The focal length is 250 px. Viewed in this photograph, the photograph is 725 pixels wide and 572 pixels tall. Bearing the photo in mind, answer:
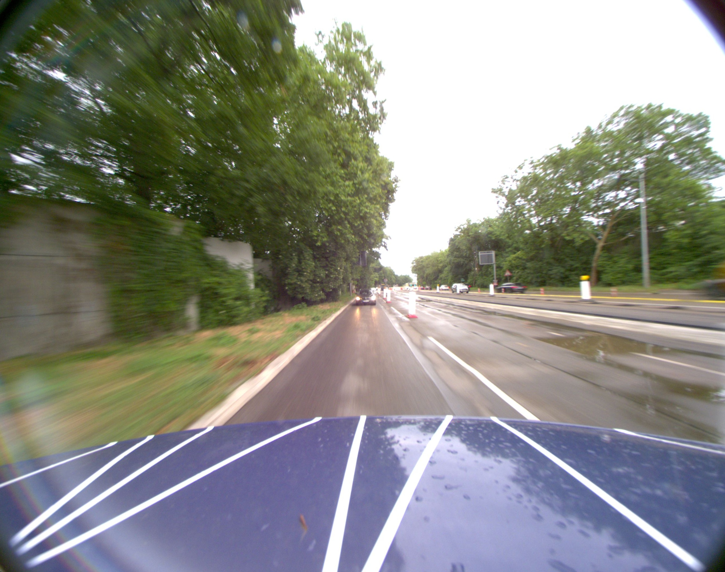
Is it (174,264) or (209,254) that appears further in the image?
(209,254)

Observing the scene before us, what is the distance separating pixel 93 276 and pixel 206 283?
2.97m

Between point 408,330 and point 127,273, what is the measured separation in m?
9.21

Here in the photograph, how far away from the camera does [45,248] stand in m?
6.49

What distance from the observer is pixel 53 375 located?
4.94 m

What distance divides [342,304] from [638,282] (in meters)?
27.5

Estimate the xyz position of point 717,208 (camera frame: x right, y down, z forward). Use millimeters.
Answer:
(27692, -6317, 19924)

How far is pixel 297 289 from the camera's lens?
1862cm

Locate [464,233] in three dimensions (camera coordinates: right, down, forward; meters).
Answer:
(23.01, -12.74, 58.48)

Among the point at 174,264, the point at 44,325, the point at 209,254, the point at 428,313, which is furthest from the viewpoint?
the point at 428,313

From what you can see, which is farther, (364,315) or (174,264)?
(364,315)

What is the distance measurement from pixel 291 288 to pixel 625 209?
37015 millimetres

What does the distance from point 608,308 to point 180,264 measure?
18.9 metres

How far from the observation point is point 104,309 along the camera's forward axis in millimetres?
7099

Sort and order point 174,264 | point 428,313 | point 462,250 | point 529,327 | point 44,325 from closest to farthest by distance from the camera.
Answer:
point 44,325 < point 174,264 < point 529,327 < point 428,313 < point 462,250

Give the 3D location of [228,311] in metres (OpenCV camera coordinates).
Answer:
(-5.32, 0.89, 10.03)

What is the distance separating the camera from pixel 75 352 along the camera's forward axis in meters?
6.75

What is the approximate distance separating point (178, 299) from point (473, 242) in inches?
2302

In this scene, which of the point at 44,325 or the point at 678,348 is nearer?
the point at 678,348

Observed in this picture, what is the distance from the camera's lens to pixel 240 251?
522 inches

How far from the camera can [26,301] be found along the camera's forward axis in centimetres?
631

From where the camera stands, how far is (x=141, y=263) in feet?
25.1

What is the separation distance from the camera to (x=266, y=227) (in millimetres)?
10775
